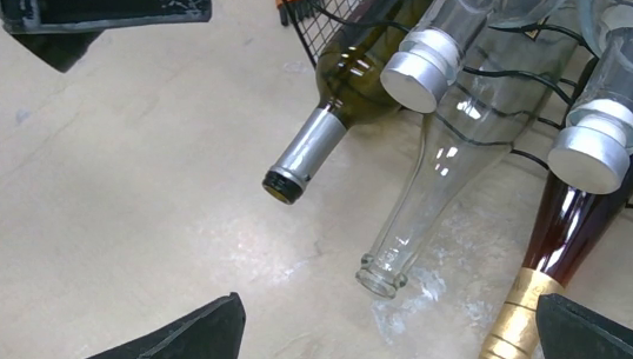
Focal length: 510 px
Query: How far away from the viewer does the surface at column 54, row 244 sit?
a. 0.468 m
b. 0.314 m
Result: a
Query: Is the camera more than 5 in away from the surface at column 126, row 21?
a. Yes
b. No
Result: a
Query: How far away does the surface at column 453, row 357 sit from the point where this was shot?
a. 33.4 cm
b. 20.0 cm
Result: a
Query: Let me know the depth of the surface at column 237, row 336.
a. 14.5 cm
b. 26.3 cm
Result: a
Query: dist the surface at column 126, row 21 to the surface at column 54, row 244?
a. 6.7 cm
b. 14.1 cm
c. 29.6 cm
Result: c
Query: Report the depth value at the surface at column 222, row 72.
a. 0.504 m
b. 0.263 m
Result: a
